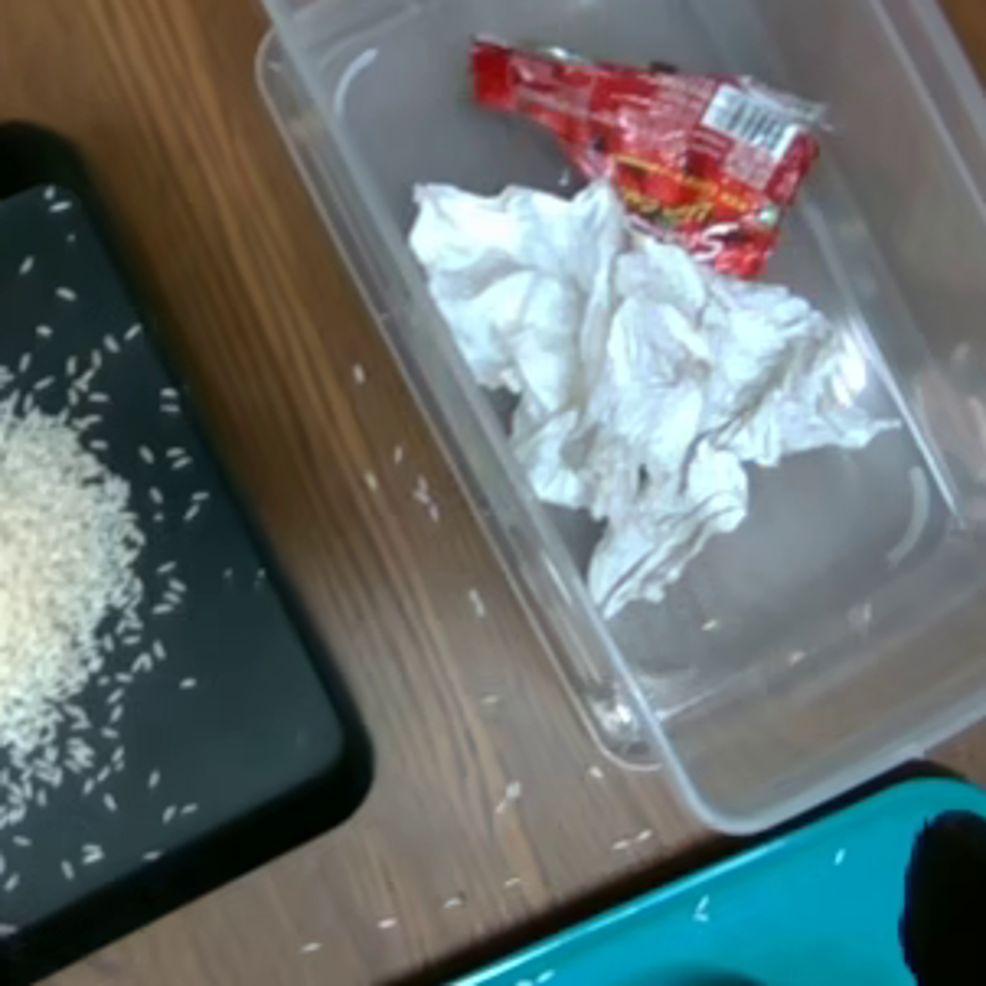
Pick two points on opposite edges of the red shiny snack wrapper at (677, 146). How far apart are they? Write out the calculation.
Physical size ~ 13.0 cm
Edge pixels: (474, 52), (791, 199)
Size in the image = sqrt((791 - 474)**2 + (199 - 52)**2) = 349 px
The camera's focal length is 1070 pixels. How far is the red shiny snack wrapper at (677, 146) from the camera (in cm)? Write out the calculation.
Depth = focal length * physical size / size in the image = 1070 * 13.0 / 349 = 39.9 cm
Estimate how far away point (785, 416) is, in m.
0.395
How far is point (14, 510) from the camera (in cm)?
39.3
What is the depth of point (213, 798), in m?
0.401
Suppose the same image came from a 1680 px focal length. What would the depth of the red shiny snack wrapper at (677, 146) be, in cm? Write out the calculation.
Depth = focal length * physical size / size in the image = 1680 * 13.0 / 349 = 62.6 cm
